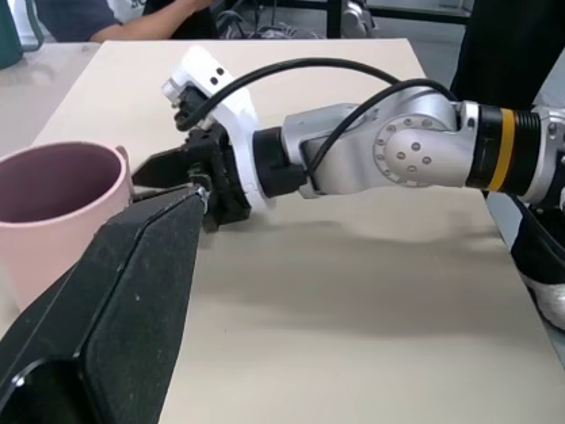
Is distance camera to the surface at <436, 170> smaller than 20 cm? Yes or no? no
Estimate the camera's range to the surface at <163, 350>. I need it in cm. 8.4 cm
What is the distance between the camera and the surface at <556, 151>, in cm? 33.5 cm
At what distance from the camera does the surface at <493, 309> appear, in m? 0.353 m
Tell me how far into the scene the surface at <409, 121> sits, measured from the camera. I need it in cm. 34.0 cm
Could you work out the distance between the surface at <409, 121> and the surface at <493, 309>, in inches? 5.5 in
